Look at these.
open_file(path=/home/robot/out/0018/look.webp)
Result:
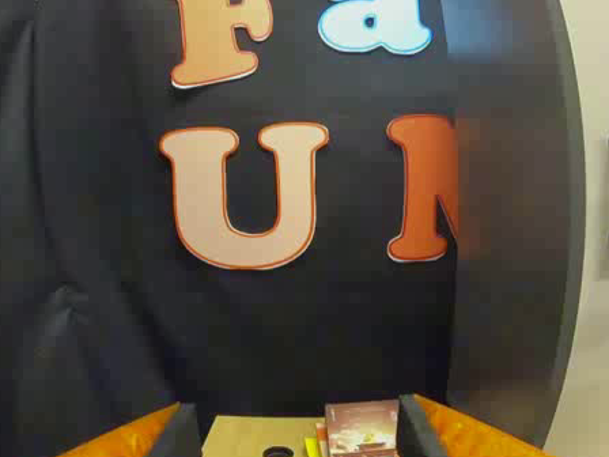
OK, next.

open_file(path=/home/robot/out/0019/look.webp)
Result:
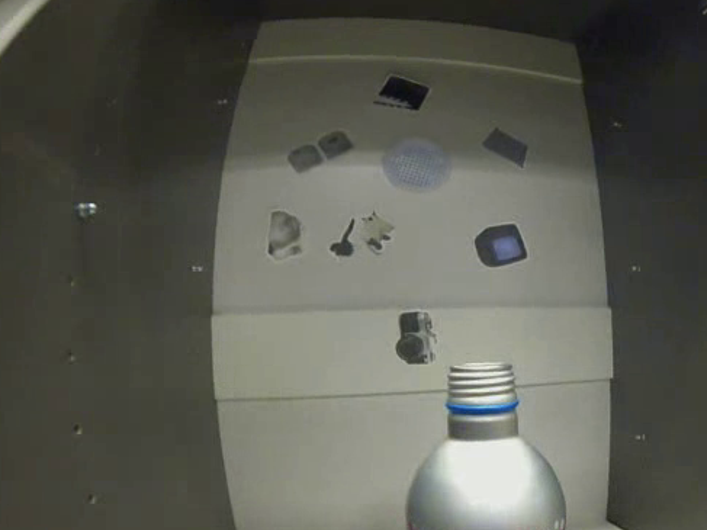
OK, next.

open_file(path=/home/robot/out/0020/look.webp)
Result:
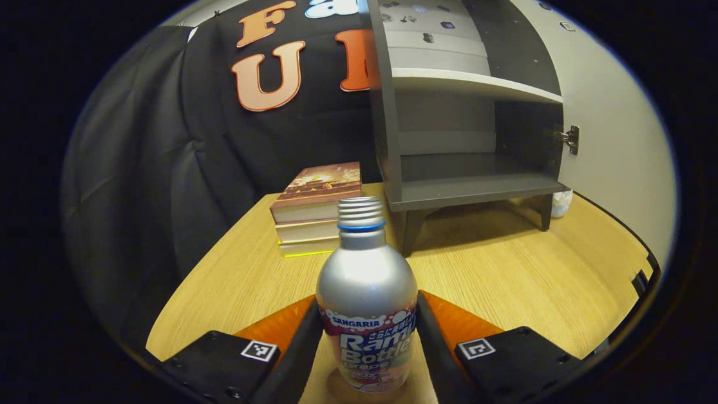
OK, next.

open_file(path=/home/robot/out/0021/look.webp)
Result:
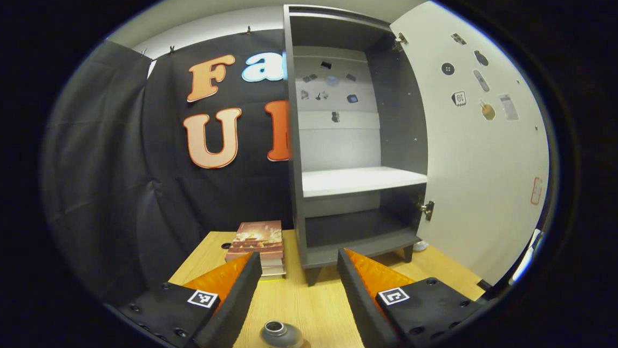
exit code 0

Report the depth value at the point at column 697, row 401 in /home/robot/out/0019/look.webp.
Estimated at 0.26 m.

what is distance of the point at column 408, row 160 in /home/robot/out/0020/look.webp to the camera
Approximately 0.48 m.

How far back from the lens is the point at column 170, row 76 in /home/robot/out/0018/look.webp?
Roughly 0.81 m.

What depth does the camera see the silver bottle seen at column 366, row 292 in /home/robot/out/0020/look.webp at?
That's 0.10 m.

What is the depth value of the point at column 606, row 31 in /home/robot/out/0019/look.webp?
Its depth is about 0.40 m.

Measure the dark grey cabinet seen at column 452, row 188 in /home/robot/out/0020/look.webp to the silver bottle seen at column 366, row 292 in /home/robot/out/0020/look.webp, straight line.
Roughly 0.27 m in a straight line.

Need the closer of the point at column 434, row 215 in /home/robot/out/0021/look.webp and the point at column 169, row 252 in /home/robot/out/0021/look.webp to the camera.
I'd say the point at column 434, row 215 in /home/robot/out/0021/look.webp.

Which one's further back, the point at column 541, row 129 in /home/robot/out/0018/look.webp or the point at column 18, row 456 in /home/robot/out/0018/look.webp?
The point at column 18, row 456 in /home/robot/out/0018/look.webp is farther.

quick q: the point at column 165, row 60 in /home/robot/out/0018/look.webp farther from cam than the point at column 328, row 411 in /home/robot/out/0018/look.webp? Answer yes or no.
yes

